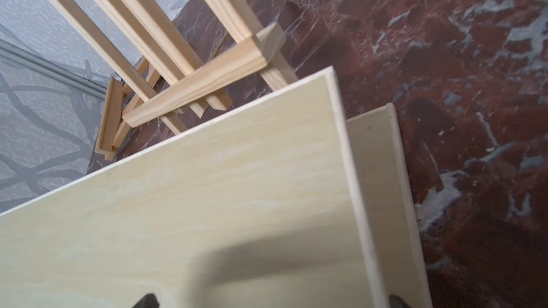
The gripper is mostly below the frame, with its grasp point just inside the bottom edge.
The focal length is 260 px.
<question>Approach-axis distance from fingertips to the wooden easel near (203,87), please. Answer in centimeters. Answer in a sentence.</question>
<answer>The remaining forward travel before the fingers are even with the wooden easel near (203,87) is 10.4 cm.</answer>
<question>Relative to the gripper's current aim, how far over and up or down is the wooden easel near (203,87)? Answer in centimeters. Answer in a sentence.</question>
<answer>In the plane perpendicular to the gripper's axis, the tool must move to align with the wooden easel near (203,87) by 4.3 cm to the left and 5.3 cm up.</answer>
